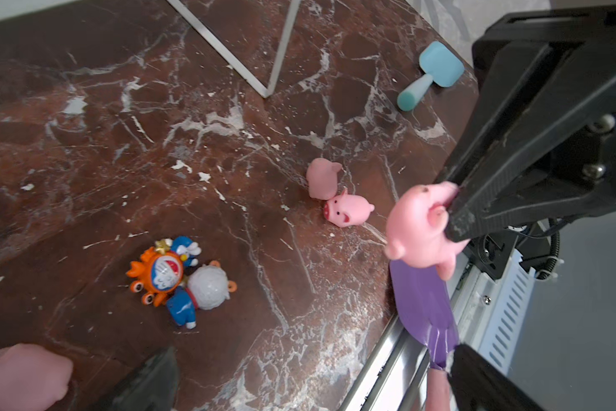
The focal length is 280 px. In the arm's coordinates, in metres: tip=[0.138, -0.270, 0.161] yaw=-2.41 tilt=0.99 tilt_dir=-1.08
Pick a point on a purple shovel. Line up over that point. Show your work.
Purple shovel: at (420, 288)
Spot straight below the gripper: (243, 362)
Gap right in the image: about 0.165 m
Gap up in the image: about 0.059 m
Image right, in the arm's axes = (cos(yaw), sin(yaw)) = (cos(-2.41), sin(-2.41)) = (-0.744, -0.668)
Image up, in the arm's axes = (-sin(yaw), cos(yaw)) = (0.668, -0.744)
Move = gap right * image right + gap up * image up = 0.165 * (-0.744, -0.668) + 0.059 * (0.668, -0.744) = (-0.083, -0.154) m
Target = tip + move = (0.138, -0.270) + (-0.083, -0.154) = (0.055, -0.424) m
Length of the move = sqrt((-0.083)^2 + (-0.154)^2) = 0.175 m
Already lined up (within 0.02 m)? 0.175 >= 0.02, so no
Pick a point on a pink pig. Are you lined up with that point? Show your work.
Pink pig: at (420, 243)
Spot straight below the gripper: (243, 362)
Gap right in the image: about 0.036 m
Gap up in the image: about 0.037 m
Image right, in the arm's axes = (cos(yaw), sin(yaw)) = (cos(-2.41), sin(-2.41)) = (-0.744, -0.668)
Image up, in the arm's axes = (-sin(yaw), cos(yaw)) = (0.668, -0.744)
Move = gap right * image right + gap up * image up = 0.036 * (-0.744, -0.668) + 0.037 * (0.668, -0.744) = (-0.002, -0.052) m
Target = tip + move = (0.138, -0.270) + (-0.002, -0.052) = (0.136, -0.322) m
Length of the move = sqrt((-0.002)^2 + (-0.052)^2) = 0.052 m
Lined up (within 0.02 m)? 0.052 >= 0.02, so no
